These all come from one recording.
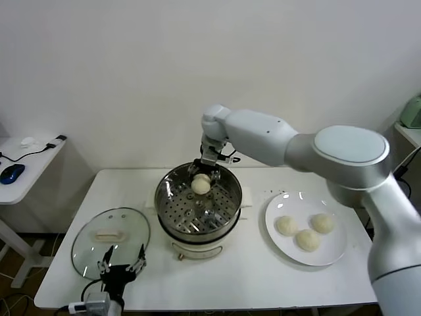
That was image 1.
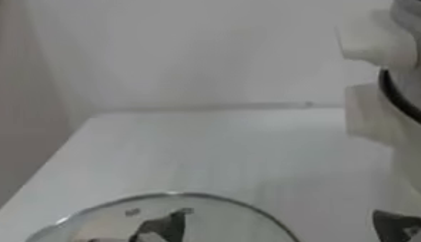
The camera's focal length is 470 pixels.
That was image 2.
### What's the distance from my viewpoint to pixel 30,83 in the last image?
Roughly 755 millimeters.

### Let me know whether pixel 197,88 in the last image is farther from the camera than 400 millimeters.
Yes.

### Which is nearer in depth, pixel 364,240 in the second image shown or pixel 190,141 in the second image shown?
Pixel 364,240 in the second image shown.

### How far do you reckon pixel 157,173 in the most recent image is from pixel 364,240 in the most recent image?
Roughly 251 millimeters.

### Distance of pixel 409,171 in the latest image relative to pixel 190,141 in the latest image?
Roughly 345 millimeters.

